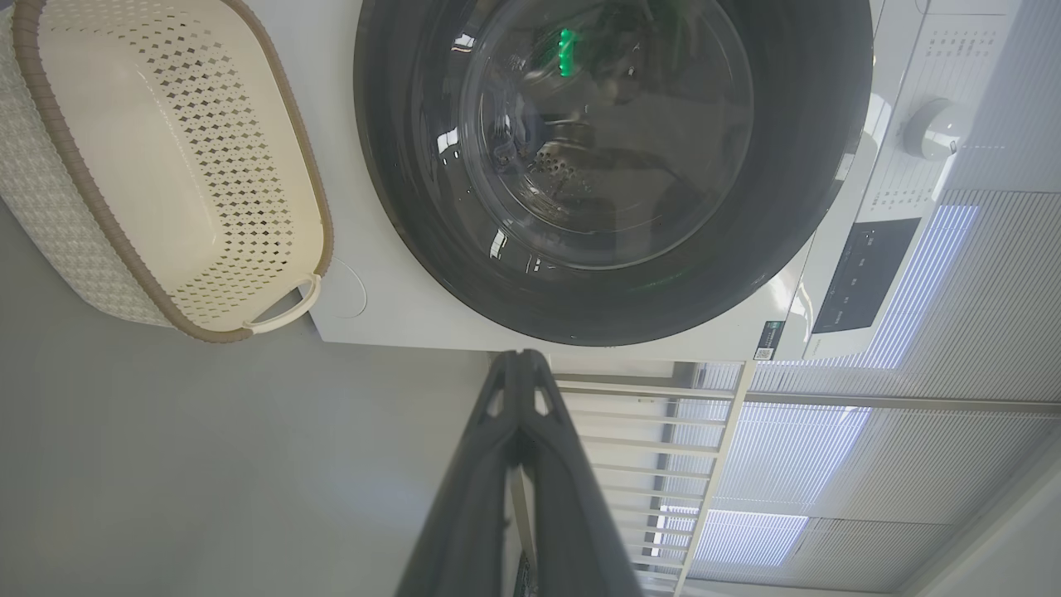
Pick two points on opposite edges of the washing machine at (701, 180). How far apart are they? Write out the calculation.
Physical span ~ 63.8 cm
Edges: (323, 180), (944, 180)
Span in the image = 944 - 323 = 621 px
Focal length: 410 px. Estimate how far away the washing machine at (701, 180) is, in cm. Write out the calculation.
Depth = focal length * physical span / span in the image = 410 * 63.8 / 621 = 42.1 cm
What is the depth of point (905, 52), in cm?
32.3
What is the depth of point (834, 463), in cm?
157.0
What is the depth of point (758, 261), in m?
0.396
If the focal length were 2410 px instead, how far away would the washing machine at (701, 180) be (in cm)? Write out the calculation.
Depth = focal length * physical span / span in the image = 2410 * 63.8 / 621 = 247.6 cm
